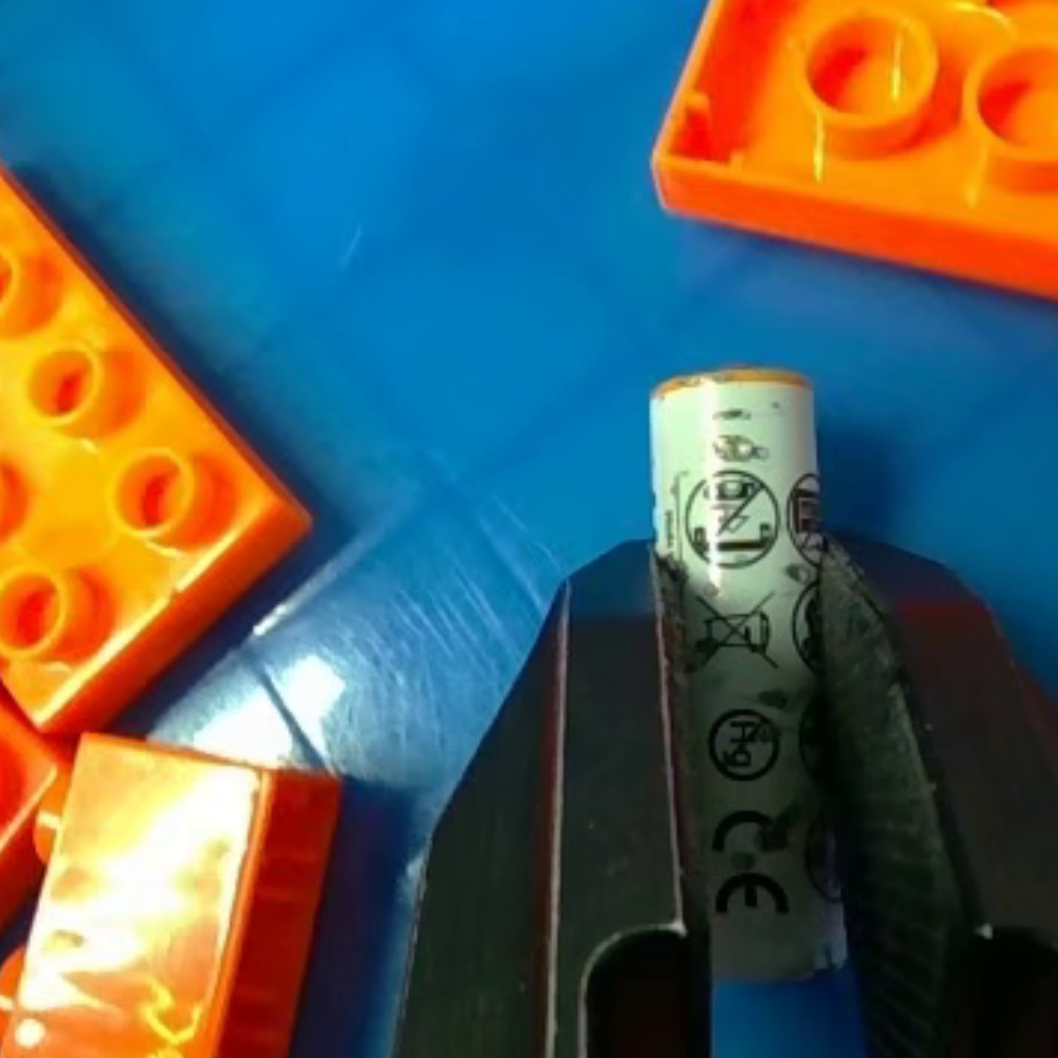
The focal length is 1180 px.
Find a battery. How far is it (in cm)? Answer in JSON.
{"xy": [734, 463], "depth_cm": 9.4}
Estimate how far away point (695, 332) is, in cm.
11.4
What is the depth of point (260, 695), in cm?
11.2
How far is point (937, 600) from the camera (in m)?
0.081
